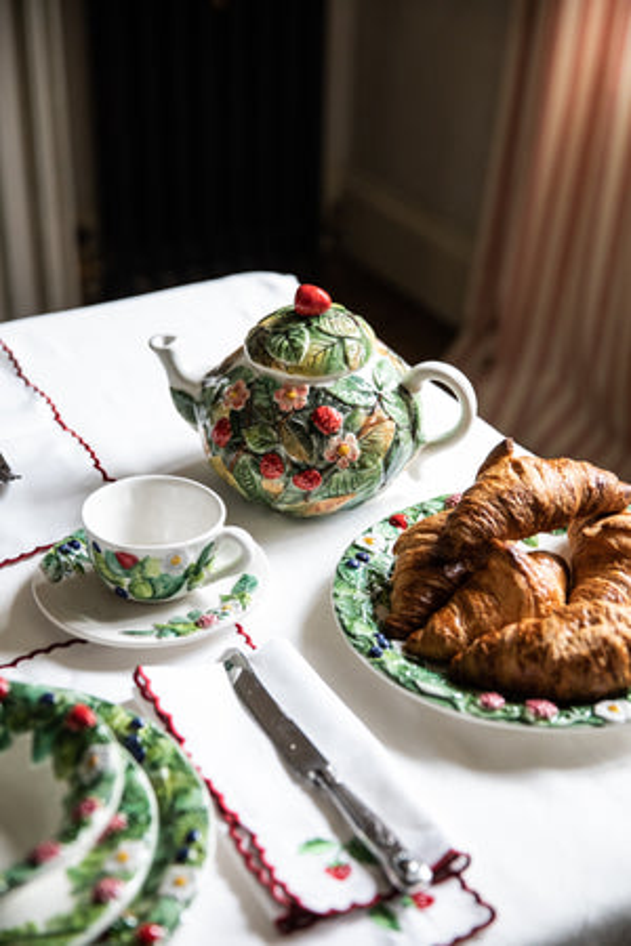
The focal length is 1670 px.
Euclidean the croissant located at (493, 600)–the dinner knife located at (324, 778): 18 cm.
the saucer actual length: 15 cm.
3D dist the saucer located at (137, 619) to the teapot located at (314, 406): 20 cm.
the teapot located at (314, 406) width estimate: 22 cm.
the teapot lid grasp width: 9 cm.
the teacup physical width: 9 cm.
